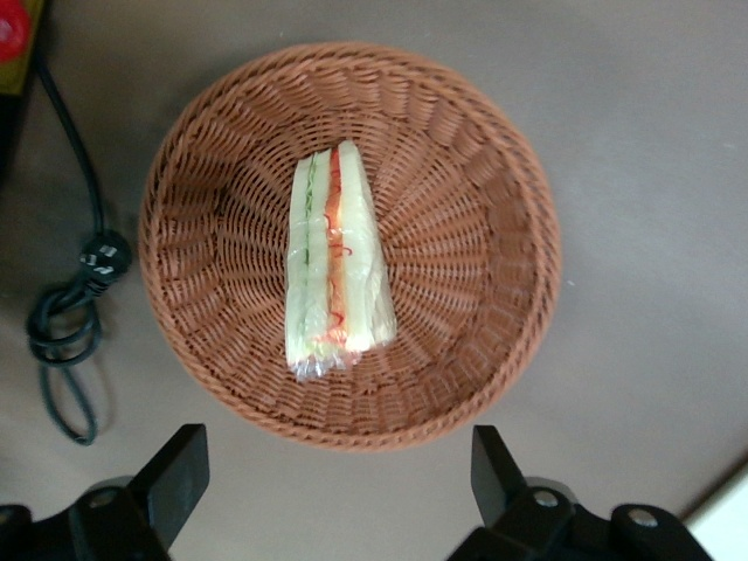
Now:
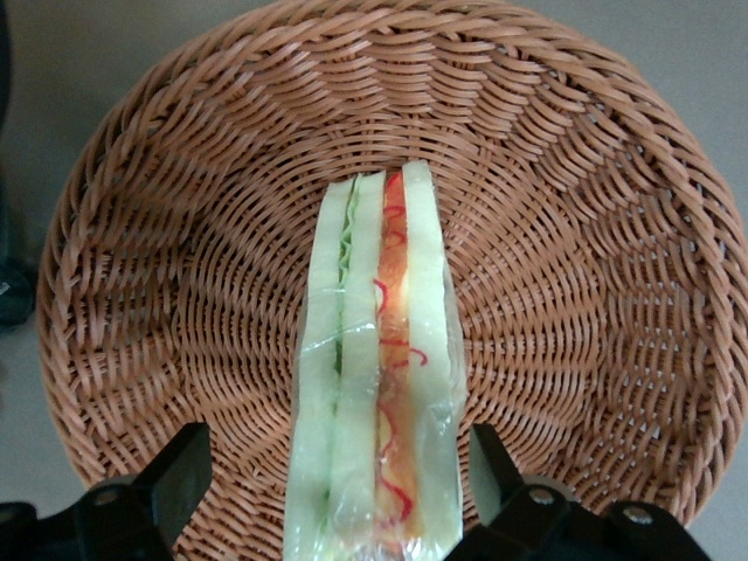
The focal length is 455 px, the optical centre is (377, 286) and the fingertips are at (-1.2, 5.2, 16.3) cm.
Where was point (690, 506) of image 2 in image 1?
[535, 332]
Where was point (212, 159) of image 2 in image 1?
[226, 154]
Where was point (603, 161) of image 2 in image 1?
[458, 127]
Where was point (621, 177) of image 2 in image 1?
[469, 136]
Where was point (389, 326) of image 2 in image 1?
[332, 237]
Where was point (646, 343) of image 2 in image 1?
[508, 238]
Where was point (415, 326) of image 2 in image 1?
[345, 236]
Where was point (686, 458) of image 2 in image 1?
[529, 303]
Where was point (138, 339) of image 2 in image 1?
[197, 272]
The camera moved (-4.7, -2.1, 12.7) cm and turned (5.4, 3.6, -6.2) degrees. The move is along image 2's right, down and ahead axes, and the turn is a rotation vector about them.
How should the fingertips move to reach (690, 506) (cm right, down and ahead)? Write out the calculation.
Match in image 1: (535, 332)
Lens distortion: small
Corrected for the turn = (535, 332) rotated by (-5.4, -3.6, 6.2) degrees = (498, 390)
Disparity in x = 498 - 690 = -192 px
Pixels from centre = 498 - 377 = 121 px
Depth = (focal length · move right - pixels from centre · move ahead) / disparity = (455 · (-4.7) - 121 · 12.7) / (-192) = (-2138.5 - 1536.7) / (-192) = -3675.2 / (-192) = 19.1 cm
Right of the camera = (x - centre x) · depth / focal length = (690 - 377) · 19.1 / 455 = 13.1 cm
Down from the camera = (y - centre y) · depth / focal length = (506 - 286) · 19.1 / 455 = 9.2 cm
Offset = (right, down, depth) - fingertips = (13.1, 9.2, 19.1) - (-1.2, 5.2, 16.3) = (14.3, 4.0, 2.8) cm
If I closed now, would that point be between the fingertips? no
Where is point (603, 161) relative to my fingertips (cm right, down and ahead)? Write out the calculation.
Match in image 1: (458, 127)
Lens distortion: small
Corrected for the turn = (458, 127) rotated by (-5.4, -3.6, 6.2) degrees = (441, 183)
Disparity in x = 441 - 603 = -162 px
Pixels from centre = 441 - 377 = 64 px
Depth = (focal length · move right - pixels from centre · move ahead) / disparity = (455 · (-4.7) - 64 · 12.7) / (-162) = (-2138.5 - 812.8) / (-162) = -2951.3 / (-162) = 18.2 cm
Right of the camera = (x - centre x) · depth / focal length = (603 - 377) · 18.2 / 455 = 9.0 cm
Down from the camera = (y - centre y) · depth / focal length = (161 - 286) · 18.2 / 455 = -5.0 cm
Offset = (right, down, depth) - fingertips = (9.0, -5.0, 18.2) - (-1.2, 5.2, 16.3) = (10.2, -10.2, 1.9) cm
If I closed now, would that point be between the fingertips? no
